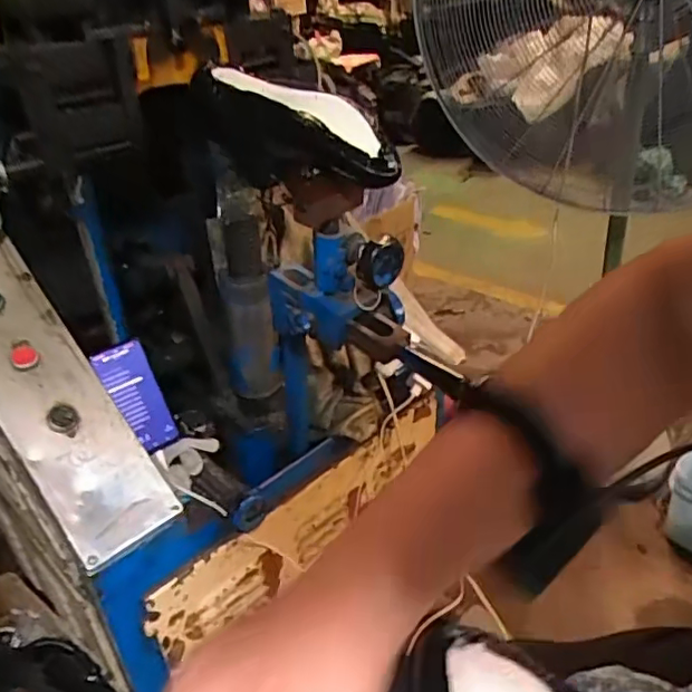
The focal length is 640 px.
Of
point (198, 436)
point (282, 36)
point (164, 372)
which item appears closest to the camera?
point (282, 36)

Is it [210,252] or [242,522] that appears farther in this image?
[210,252]

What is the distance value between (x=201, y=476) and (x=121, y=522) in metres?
0.137

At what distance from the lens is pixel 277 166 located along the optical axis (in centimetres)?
64.2

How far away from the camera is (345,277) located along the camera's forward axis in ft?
2.261

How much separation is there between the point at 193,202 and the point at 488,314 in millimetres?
1713

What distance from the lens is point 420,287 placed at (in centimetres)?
269.7

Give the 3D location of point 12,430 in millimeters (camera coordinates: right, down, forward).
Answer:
(-395, 100, 757)

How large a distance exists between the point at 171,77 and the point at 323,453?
0.537 meters

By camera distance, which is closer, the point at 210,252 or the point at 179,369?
the point at 210,252

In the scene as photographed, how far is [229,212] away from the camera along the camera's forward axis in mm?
773

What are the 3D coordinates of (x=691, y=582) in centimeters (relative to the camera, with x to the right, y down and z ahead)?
(80.5, 55.0, 148.8)

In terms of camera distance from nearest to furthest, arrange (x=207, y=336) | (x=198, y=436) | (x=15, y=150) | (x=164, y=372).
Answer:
1. (x=15, y=150)
2. (x=198, y=436)
3. (x=207, y=336)
4. (x=164, y=372)

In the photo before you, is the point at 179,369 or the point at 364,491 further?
the point at 179,369

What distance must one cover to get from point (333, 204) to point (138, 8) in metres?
0.358

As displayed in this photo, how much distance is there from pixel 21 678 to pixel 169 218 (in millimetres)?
670

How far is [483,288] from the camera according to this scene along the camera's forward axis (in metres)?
2.815

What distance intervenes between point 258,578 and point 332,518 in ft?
0.483

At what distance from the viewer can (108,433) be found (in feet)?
2.567

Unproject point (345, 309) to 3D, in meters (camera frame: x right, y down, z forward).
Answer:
(-0.001, -0.040, 0.699)

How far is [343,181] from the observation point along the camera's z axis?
61.3 cm

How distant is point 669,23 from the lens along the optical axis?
1173 millimetres

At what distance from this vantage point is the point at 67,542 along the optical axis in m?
0.745
